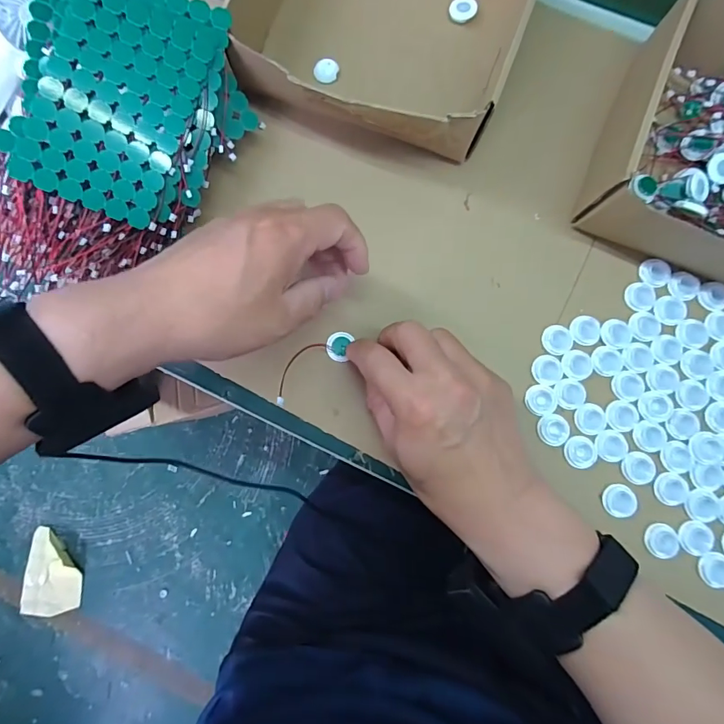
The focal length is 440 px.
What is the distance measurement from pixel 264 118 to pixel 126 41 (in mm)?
116

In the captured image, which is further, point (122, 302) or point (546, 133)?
point (546, 133)

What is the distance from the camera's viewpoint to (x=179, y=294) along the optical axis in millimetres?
216

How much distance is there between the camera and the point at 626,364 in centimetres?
35.0

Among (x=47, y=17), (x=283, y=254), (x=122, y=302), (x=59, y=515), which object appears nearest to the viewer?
(x=122, y=302)

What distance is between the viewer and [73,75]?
0.26 meters

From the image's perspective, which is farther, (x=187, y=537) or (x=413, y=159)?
(x=187, y=537)

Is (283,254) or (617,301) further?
(617,301)

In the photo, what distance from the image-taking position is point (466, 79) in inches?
13.97

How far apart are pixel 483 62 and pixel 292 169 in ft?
0.59

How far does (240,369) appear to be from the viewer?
1.091ft

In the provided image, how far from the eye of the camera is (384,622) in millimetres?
422

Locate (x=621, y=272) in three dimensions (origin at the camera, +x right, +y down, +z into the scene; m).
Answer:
(0.204, -0.073, 0.363)

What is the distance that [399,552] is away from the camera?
0.44 metres

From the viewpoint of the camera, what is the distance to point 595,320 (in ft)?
1.16

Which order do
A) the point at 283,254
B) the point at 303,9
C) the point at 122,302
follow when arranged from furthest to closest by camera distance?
the point at 303,9 → the point at 283,254 → the point at 122,302

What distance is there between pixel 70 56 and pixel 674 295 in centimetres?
46.4

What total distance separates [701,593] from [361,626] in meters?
0.27

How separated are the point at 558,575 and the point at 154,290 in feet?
0.90

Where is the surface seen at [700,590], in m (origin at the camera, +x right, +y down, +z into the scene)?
(0.241, 0.162, 0.351)

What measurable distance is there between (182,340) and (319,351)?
13.0 centimetres

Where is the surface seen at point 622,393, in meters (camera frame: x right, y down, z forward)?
(0.192, 0.022, 0.348)

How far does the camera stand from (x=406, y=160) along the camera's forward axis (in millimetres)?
365
